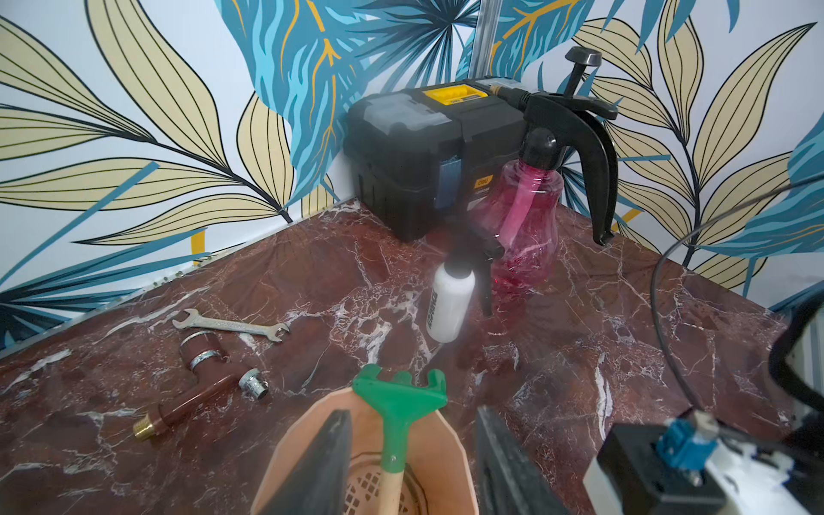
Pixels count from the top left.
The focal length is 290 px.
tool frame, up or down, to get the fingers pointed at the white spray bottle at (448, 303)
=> Down.
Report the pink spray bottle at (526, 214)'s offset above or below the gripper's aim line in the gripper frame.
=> Down by 38 mm.
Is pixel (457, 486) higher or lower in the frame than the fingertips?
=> Lower.
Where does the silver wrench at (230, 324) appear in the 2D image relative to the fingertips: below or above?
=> Above.
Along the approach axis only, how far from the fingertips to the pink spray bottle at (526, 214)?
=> 301 mm.
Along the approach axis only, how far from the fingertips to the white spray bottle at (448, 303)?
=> 219 mm.
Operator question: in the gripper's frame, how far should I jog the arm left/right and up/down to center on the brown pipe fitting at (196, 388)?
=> Left by 230 mm, down by 169 mm.
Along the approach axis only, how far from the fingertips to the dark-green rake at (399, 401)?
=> 85 mm.
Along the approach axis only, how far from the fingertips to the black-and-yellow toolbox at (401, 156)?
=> 374 mm.
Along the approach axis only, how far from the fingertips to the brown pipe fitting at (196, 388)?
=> 153 mm.
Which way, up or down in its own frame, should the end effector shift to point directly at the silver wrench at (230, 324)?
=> Down.
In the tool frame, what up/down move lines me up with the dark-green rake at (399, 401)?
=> Down by 100 mm.
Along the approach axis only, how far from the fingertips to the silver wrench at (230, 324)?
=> 241 mm.
